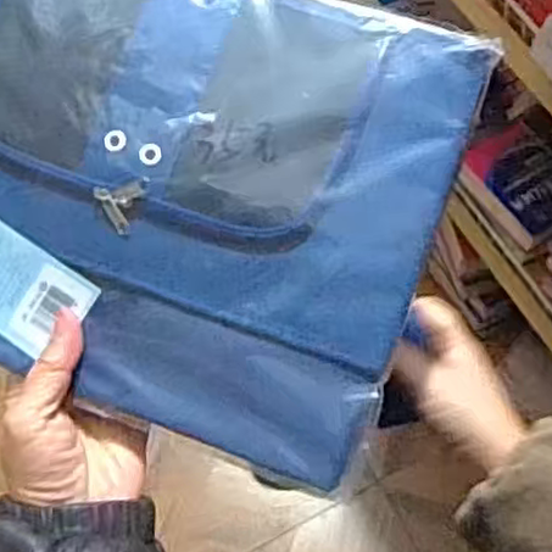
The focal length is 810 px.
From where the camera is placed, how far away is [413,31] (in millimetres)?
407

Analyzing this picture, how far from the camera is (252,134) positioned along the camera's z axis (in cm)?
40.8

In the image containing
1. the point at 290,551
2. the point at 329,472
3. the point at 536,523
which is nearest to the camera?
the point at 329,472

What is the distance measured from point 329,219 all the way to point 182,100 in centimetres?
9.9

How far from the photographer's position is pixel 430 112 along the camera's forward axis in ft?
1.317

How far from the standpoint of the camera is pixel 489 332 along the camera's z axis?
4.465 ft

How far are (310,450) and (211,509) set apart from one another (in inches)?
41.81

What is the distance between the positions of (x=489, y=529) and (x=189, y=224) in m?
0.238

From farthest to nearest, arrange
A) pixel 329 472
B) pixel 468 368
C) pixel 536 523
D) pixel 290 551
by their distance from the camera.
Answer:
pixel 290 551, pixel 468 368, pixel 536 523, pixel 329 472

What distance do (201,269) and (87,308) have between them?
6.4 cm

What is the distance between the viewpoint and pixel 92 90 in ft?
1.388

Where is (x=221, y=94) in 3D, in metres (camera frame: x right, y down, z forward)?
(-0.028, -0.094, 0.414)

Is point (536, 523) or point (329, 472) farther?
point (536, 523)

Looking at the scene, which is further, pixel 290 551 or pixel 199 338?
pixel 290 551

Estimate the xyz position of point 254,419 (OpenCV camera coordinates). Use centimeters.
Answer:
(-1.1, 7.2, 40.9)

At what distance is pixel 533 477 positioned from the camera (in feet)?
1.451

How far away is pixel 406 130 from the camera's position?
402 mm

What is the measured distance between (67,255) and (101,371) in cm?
6.3

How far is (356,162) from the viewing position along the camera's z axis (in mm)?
402

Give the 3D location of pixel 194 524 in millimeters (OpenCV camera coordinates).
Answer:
(-139, 424, 1394)

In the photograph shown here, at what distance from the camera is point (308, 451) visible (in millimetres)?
401

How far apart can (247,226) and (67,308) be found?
104 mm

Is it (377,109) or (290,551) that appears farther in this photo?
(290,551)
